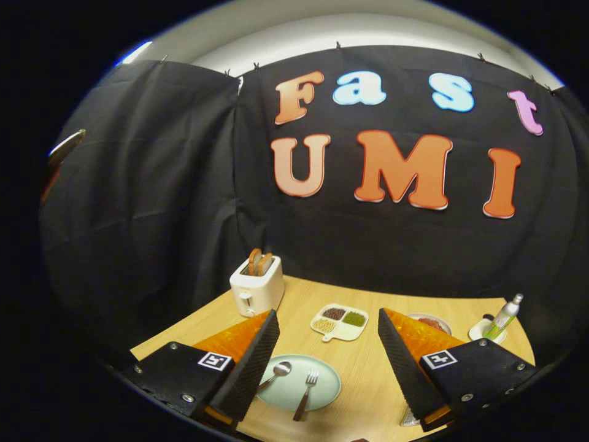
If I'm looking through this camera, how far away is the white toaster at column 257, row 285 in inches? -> 21.7
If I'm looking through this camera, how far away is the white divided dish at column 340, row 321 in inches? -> 21.9
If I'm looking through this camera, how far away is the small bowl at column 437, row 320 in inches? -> 17.6
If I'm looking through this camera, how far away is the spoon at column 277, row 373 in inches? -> 13.7
